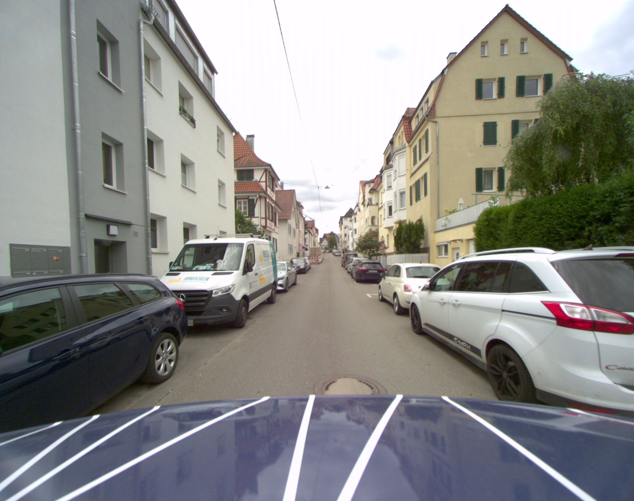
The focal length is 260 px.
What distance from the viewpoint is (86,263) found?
599 centimetres

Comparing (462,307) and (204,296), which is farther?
(204,296)

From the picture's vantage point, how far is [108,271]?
7.08m

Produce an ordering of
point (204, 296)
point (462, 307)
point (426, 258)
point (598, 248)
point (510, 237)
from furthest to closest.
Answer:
point (426, 258) → point (510, 237) → point (598, 248) → point (204, 296) → point (462, 307)

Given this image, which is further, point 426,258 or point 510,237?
point 426,258

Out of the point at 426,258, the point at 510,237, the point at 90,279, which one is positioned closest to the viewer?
the point at 90,279

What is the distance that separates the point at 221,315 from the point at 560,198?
32.4 ft

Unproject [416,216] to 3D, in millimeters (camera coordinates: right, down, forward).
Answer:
(8333, -2809, 21980)

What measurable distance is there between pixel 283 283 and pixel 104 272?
643cm

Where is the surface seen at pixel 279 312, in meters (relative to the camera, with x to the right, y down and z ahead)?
(-1.25, 2.03, 8.35)

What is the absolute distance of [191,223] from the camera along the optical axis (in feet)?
35.4

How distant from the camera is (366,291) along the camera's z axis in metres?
12.9

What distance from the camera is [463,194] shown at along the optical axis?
19.0m

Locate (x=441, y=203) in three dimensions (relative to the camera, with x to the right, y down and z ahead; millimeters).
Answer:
(8979, -3358, 19072)

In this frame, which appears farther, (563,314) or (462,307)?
(462,307)

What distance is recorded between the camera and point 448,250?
1676 cm

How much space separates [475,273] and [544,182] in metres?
7.06

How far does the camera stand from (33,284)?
15.9ft

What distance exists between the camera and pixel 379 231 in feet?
138

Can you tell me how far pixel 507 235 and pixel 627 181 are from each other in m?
3.56

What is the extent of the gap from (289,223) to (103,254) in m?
31.5

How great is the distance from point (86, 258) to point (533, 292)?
830 centimetres

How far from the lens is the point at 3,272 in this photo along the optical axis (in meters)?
4.40
